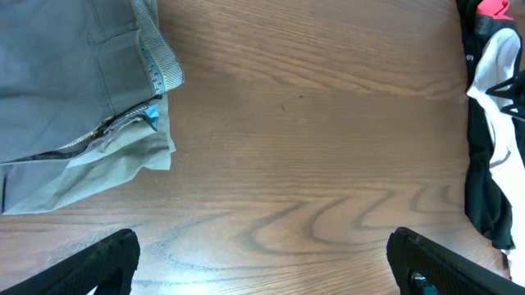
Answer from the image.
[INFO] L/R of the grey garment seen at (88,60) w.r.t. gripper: Left
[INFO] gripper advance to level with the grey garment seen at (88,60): 164 mm
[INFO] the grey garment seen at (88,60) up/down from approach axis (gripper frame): 40 mm up
